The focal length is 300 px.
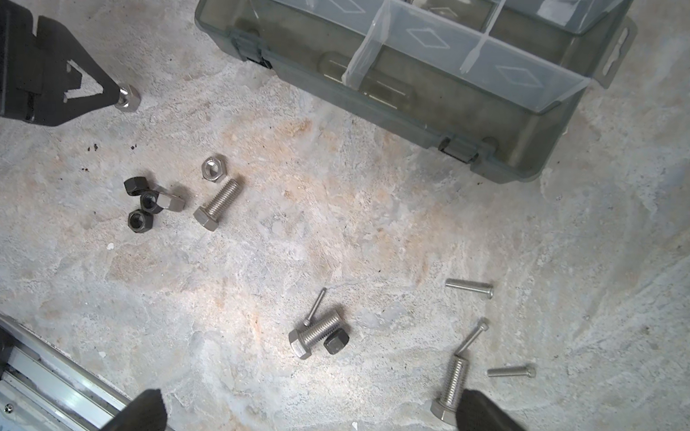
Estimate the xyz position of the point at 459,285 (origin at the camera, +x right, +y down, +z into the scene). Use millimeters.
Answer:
(97, 58, 271)

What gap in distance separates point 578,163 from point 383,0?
0.202 metres

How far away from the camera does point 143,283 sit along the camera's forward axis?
0.293 m

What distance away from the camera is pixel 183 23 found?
30.7cm

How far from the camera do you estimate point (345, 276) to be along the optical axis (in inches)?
11.10

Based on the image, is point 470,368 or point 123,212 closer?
point 470,368

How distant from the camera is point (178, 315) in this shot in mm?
289

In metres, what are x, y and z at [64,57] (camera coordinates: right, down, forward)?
(-0.227, -0.120, 0.225)

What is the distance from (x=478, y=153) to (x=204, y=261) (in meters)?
0.263

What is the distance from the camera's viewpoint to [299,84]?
0.281 m

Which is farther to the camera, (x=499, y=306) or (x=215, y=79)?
(x=215, y=79)

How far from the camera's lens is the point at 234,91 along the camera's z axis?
299 millimetres

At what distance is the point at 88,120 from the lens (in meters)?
0.307

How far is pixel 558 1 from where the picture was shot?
26.2 cm

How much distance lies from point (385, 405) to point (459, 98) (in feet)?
0.874

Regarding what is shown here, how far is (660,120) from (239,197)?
1.173 ft

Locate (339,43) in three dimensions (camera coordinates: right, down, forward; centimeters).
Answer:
(-0.8, -15.0, 29.4)

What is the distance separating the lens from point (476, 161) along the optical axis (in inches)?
9.87

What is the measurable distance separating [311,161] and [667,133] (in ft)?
0.938

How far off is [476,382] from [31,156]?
0.518 meters
